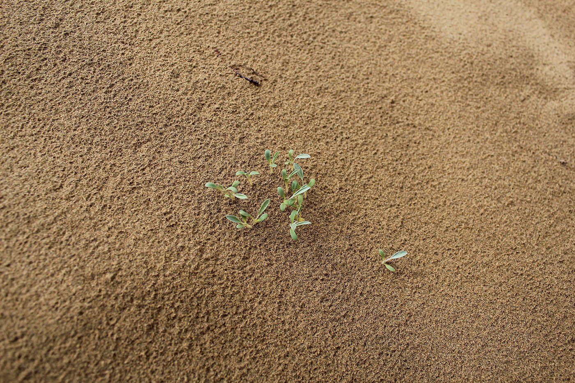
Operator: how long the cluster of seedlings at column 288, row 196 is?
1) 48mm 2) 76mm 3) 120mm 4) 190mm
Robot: 4
